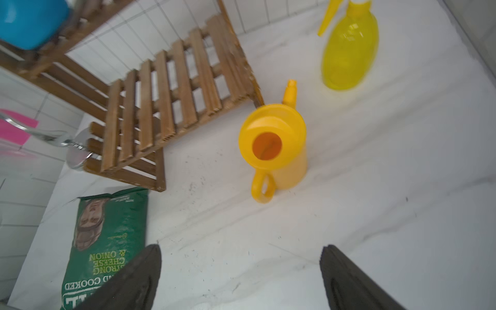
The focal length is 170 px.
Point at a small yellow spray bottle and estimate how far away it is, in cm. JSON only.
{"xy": [350, 51], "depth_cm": 28.3}
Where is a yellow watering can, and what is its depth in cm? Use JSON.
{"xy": [272, 134], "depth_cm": 24.0}
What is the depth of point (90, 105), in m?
0.329
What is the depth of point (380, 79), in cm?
33.6
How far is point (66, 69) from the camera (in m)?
0.326
